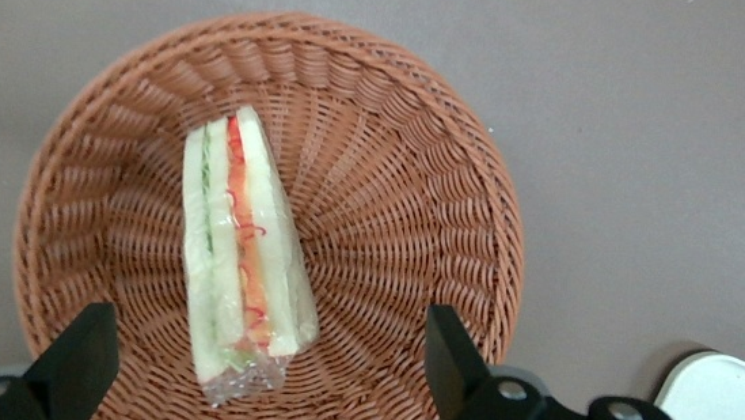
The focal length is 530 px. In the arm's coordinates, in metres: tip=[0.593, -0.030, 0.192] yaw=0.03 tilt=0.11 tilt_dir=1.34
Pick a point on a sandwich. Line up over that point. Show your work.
Sandwich: at (240, 246)
Spot straight below the gripper: (283, 237)
Error right in the image ≈ -0.020 m
Error up in the image ≈ -0.002 m
Image right, in the arm's axes = (cos(yaw), sin(yaw)) = (cos(0.03), sin(0.03)) = (1.000, 0.030)
Image up, in the arm's axes = (-sin(yaw), cos(yaw)) = (-0.030, 1.000)
Move = error right * image right + error up * image up = -0.020 * (1.000, 0.030) + (-0.002) * (-0.030, 1.000) = (-0.020, -0.003) m
New position = tip + move = (0.593, -0.030) + (-0.020, -0.003) = (0.573, -0.033) m
Distance to move = sqrt((-0.020)^2 + (-0.003)^2) = 0.02022 m
Lined up before the move (within 0.02 m)? 0.02022 >= 0.02, so no
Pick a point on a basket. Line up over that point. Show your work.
Basket: at (419, 165)
Spot straight below the gripper: (283, 237)
Error right in the image ≈ 0.087 m
Error up in the image ≈ 0.026 m
Image right, in the arm's axes = (cos(yaw), sin(yaw)) = (cos(0.03), sin(0.03)) = (1.000, 0.030)
Image up, in the arm's axes = (-sin(yaw), cos(yaw)) = (-0.030, 1.000)
Move = error right * image right + error up * image up = 0.087 * (1.000, 0.030) + 0.026 * (-0.030, 1.000) = (0.086, 0.029) m
New position = tip + move = (0.593, -0.030) + (0.086, 0.029) = (0.679, -0.001) m
Distance to move = sqrt(0.086^2 + 0.029^2) = 0.091 m
Lined up before the move (within 0.02 m)? 0.091 >= 0.02, so no
